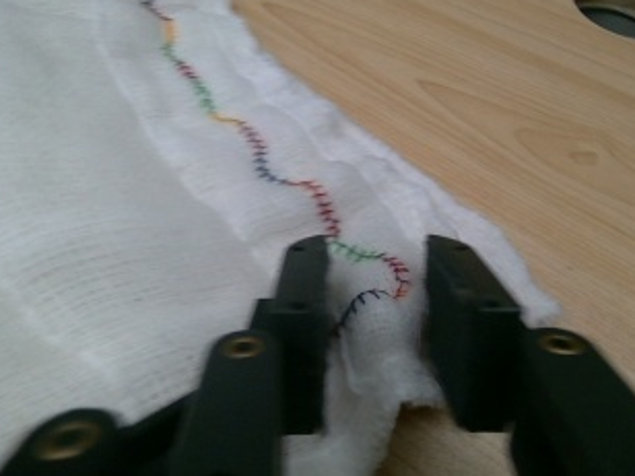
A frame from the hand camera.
> Which is the more faraway one, the surface at (x=431, y=108) or the cloth at (x=58, y=200)? Tell me briefly.
the surface at (x=431, y=108)
> Out of the surface at (x=316, y=196) and the surface at (x=409, y=433), which one is the farther away? Answer in a sentence.
The surface at (x=316, y=196) is further away.
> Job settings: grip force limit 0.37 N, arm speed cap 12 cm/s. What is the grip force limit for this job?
0.37 N
> Which one is farther, camera-wise: the surface at (x=176, y=77) or the surface at (x=403, y=444)? Tell me briefly.
The surface at (x=176, y=77).
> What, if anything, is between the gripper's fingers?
Part of a white cloth
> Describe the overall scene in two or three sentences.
A white cloth with a wavy line of multicoloured stitching lies on a light wood-grain surface. The black fingers of a gripper reach in from the bottom, on either side of a bunched part of the cloth near its corner. Part of a dark round shape shows at the top right corner.
> depth from camera for the surface at (x=409, y=361)
No need to be exact. Tell me briefly.
Maybe 0.09 meters.
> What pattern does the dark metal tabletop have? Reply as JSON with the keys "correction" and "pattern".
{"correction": "The tabletop is not dark metal; it has a light brown wood look.", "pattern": "wood grain"}
